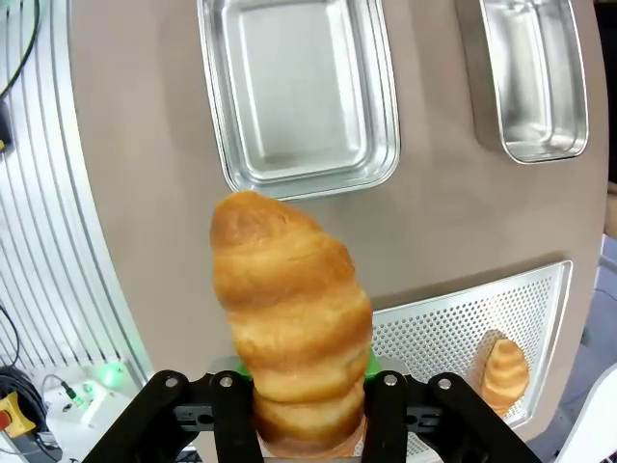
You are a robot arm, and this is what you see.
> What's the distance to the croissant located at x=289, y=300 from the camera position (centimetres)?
9.3
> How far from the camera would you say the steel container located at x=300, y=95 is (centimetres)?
27.1
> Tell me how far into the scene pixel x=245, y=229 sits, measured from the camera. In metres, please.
0.095
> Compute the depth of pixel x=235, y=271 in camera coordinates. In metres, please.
0.095
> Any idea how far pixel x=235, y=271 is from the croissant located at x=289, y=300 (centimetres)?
1.7
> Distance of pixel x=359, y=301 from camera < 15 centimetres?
yes
